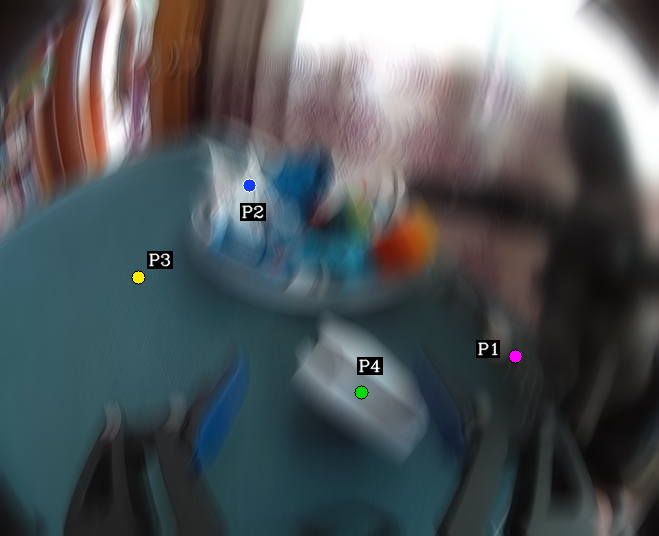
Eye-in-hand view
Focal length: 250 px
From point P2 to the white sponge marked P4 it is 6.1 in.
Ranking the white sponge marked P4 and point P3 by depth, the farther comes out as point P3.
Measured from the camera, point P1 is 7.1 in away.
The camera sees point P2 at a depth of 6.6 in.
